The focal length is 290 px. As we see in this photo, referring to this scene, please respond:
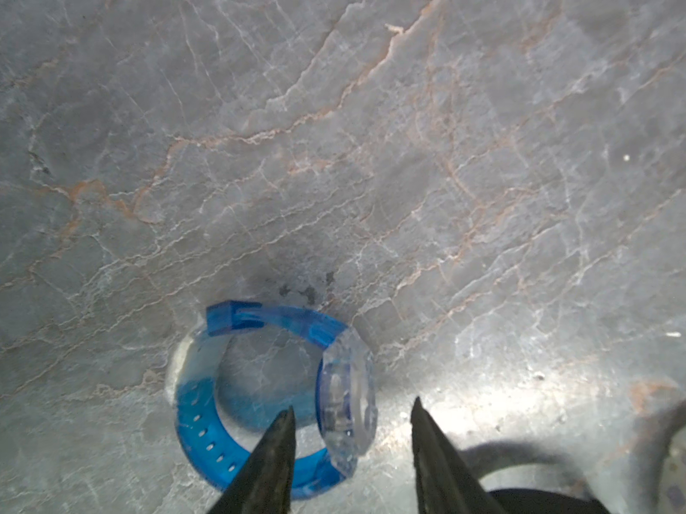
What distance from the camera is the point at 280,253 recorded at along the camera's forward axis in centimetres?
12.5

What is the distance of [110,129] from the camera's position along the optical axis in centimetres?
12.8

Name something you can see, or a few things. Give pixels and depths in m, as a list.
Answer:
- blue watch [201,427]: 0.115 m

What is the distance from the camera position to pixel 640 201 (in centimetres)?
11.4

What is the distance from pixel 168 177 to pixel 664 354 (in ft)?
0.728

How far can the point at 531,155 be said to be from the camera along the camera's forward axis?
11.6 centimetres

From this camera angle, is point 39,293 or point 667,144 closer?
point 667,144

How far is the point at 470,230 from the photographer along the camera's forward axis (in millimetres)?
119

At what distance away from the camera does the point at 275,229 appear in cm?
12.5

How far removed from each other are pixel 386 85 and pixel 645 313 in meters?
0.140

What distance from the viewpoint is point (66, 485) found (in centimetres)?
13.7

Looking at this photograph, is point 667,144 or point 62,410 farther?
point 62,410

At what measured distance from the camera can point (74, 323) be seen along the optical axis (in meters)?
0.133

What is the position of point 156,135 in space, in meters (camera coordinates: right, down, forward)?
(-0.080, -0.049, 0.127)

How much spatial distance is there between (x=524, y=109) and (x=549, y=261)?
0.059 metres

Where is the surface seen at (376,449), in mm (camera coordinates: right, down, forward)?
(15, 80, 126)

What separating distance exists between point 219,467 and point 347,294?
7.8 cm
